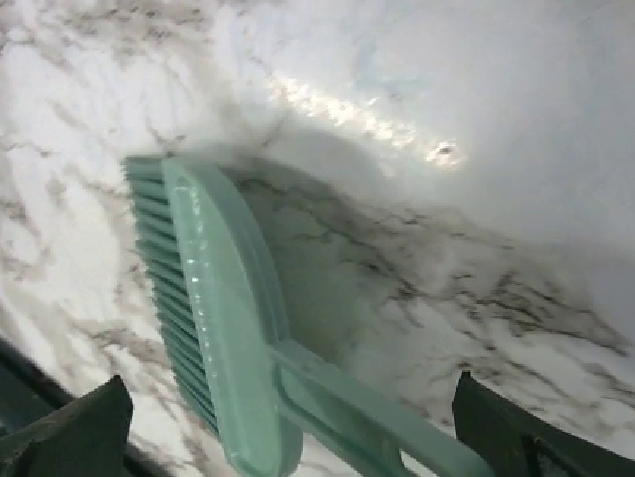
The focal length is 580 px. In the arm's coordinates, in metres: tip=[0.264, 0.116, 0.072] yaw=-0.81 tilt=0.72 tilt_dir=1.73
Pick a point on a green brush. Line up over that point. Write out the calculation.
Green brush: pixel (256, 385)
Where the gripper would land: (310, 379)
Error right in the picture ≈ -0.029 m
Error up in the picture ≈ -0.019 m
Picture right, in the arm's axes = (cos(yaw), sin(yaw)) = (cos(-0.81), sin(-0.81)) = (0.689, -0.724)
Picture up, in the arm's axes = (-sin(yaw), cos(yaw)) = (0.724, 0.689)
Move = error right * picture right + error up * picture up = -0.029 * (0.689, -0.724) + (-0.019) * (0.724, 0.689) = (-0.034, 0.008) m
Target = tip + move = (0.264, 0.116) + (-0.034, 0.008) = (0.230, 0.124) m
Length of the move = sqrt((-0.034)^2 + 0.008^2) = 0.035 m
Lined up before moving (within 0.02 m)? 0.035 >= 0.02, so no
